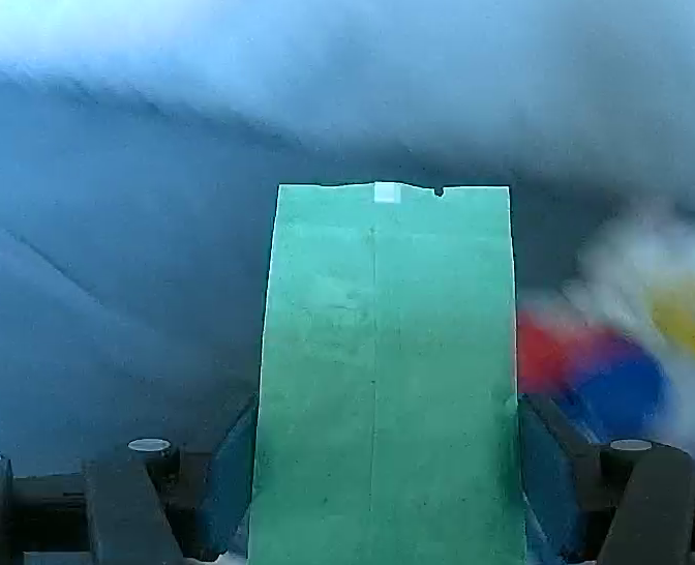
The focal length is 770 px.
(1) When you look at this picture and think about how far things are from the camera, which would you say is nearer, the spot at [658, 479] or the flat green packet at pixel [391, 345]?
Solution: The spot at [658, 479]
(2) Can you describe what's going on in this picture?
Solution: A dark two-jawed gripper has a flat green packet between its jaws, in front of a bluish, creased background. On the right is something blurry with white, red, blue and yellow areas.
(3) How far off is the spot at [284, 418] from whoever took this picture (centimeters)?
Solution: Approximately 14 centimetres
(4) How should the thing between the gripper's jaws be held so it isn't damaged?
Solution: Gently, without crushing it
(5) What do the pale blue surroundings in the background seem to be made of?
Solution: They look like soft, slightly creased fabric, such as a sheet.
(6) Work out how far the spot at [440, 418] is from the camera's viewpoint. Answer in centimeters.
Solution: Approximately 14 centimetres
(7) Not the pixel distance, the real one: how far is the flat green packet at pixel [391, 345] from the spot at [541, 478] (centimeters)?
Solution: Approximately 4 centimetres
